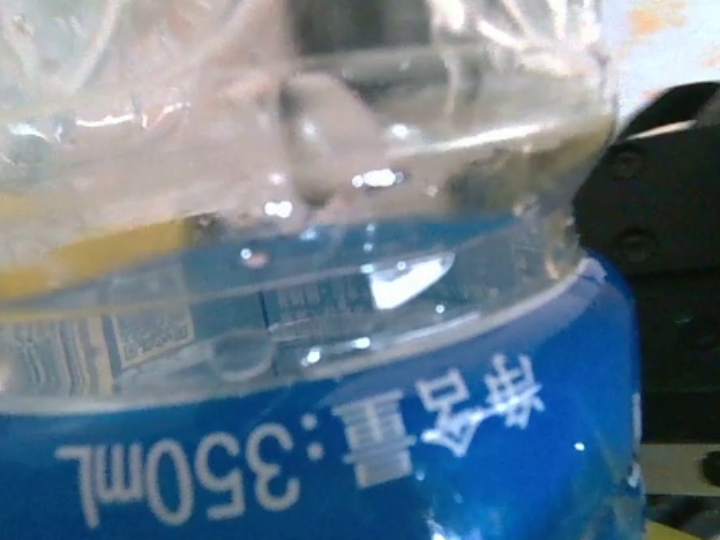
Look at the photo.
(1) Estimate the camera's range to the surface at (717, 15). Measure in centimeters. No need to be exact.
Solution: Approx. 60 centimeters
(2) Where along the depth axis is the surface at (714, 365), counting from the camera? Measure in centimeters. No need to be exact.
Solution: Approx. 11 centimeters
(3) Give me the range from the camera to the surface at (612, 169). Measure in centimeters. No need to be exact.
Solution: Approx. 12 centimeters
